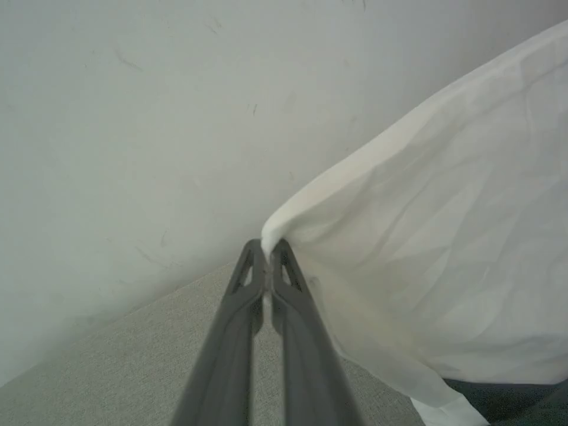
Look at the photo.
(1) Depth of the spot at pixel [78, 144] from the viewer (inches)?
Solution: 12.5 in
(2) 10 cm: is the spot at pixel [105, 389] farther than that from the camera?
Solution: Yes
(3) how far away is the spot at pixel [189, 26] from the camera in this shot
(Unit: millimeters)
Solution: 288 mm
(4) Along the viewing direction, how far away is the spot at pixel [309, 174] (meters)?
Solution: 0.467 m
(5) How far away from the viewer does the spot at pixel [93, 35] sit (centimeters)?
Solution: 26.3 cm
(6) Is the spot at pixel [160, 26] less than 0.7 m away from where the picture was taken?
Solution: Yes
